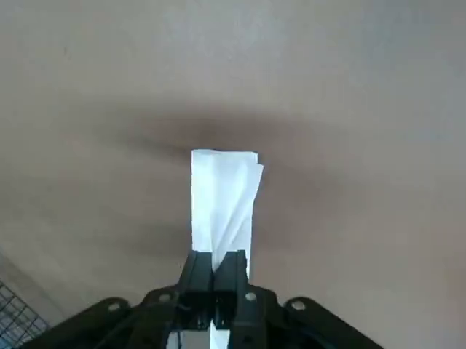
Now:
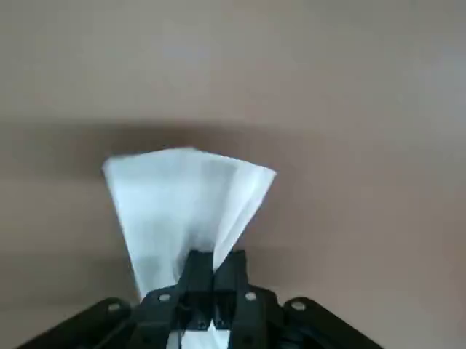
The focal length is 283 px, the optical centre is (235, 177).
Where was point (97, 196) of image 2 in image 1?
[171, 171]
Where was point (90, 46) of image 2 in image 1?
[185, 64]
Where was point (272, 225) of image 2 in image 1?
[296, 215]
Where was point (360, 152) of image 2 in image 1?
[379, 169]
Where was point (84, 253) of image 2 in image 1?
[155, 209]
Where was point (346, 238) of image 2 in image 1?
[355, 236]
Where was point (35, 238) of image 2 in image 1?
[125, 192]
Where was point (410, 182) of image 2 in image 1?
[419, 201]
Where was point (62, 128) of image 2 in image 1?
[157, 119]
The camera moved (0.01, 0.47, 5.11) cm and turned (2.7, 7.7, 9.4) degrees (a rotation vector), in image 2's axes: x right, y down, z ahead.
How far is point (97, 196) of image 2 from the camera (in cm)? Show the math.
In image 1: (171, 171)
Lens distortion: small
Corrected for the turn = (171, 171) rotated by (-2.7, -7.7, -9.4) degrees = (131, 199)
Disparity in x = 131 - 97 = 34 px
Pixels from centre = 131 - 235 = -104 px
Depth = (focal length * move right - pixels from centre * move ahead) / disparity = (283 * 0.01 - (-104) * 5.11) / 34 = (2.83 - (-531.44)) / 34 = 534.27 / 34 = 15.7 cm
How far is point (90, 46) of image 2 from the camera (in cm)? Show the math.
In image 1: (185, 64)
Lens distortion: small
Corrected for the turn = (185, 64) rotated by (-2.7, -7.7, -9.4) degrees = (129, 88)
Disparity in y = 88 - 46 = 42 px
Pixels from centre = 88 - 177 = -89 px
Depth = (focal length * move down - pixels from centre * move ahead) / disparity = (283 * 0.47 - (-89) * 5.11) / 42 = (133.01 - (-454.79)) / 42 = 587.8 / 42 = 14.0 cm
